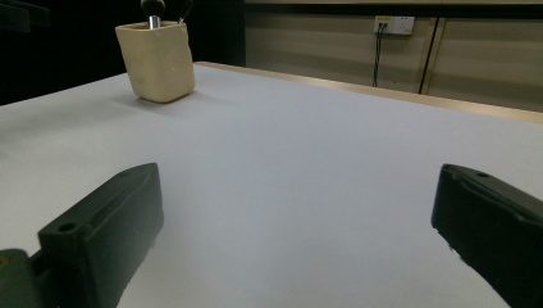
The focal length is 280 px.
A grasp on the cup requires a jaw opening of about 9.9 cm.
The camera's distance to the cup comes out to 39.4 cm.
